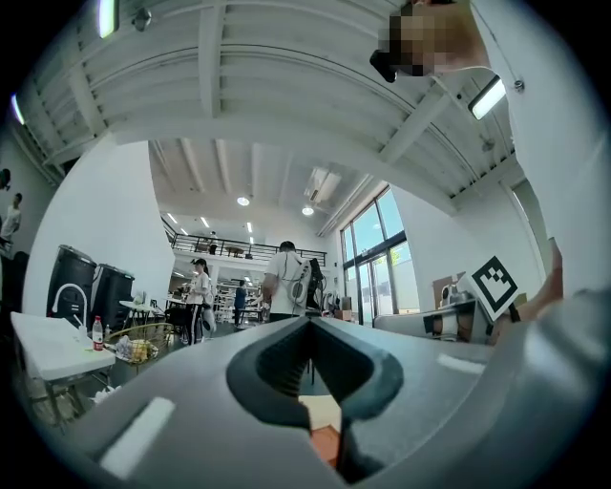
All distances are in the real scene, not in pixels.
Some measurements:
1. what is distance between point x=346, y=143 and point x=353, y=134
Approximately 0.5 feet.
2. how far is it point x=397, y=229 to point x=350, y=263
Approximately 8.1 feet.
3. depth from camera for point x=346, y=143
Approximately 4.2 feet.
4. Point x=350, y=263 or point x=417, y=136: which one is nearer the camera?
Point x=417, y=136.
5. What's the camera's distance to point x=442, y=230?
Approximately 7.3 feet.
